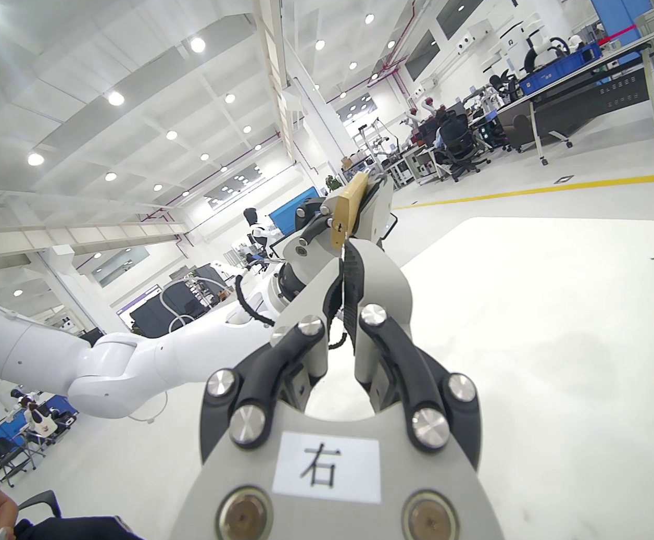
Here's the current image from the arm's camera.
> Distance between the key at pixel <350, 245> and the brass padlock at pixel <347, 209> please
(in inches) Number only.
1.7
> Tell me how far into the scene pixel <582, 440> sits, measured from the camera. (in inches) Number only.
6.8
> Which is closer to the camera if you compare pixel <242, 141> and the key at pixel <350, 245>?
key at pixel <350, 245>
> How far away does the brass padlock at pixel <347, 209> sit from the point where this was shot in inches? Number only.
6.1
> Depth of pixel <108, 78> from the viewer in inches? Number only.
99.9
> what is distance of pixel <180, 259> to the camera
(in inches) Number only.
239.2
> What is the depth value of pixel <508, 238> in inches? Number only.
17.2
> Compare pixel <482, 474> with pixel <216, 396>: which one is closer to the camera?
pixel <216, 396>
